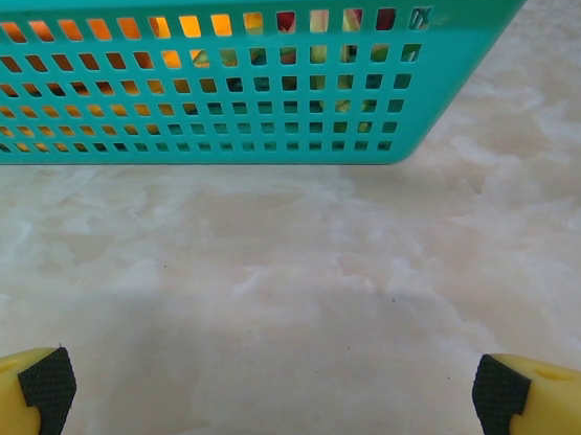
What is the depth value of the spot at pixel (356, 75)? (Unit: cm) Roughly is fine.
The depth is 15 cm.
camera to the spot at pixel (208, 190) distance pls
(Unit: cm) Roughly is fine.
It's about 21 cm away.
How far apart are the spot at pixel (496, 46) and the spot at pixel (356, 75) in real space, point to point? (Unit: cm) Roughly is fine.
Estimated: 18 cm.
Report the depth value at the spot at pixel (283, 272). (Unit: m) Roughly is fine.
0.18 m.
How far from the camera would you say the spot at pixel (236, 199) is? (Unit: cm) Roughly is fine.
Looks like 20 cm.
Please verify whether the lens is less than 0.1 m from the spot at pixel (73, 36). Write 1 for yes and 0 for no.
0
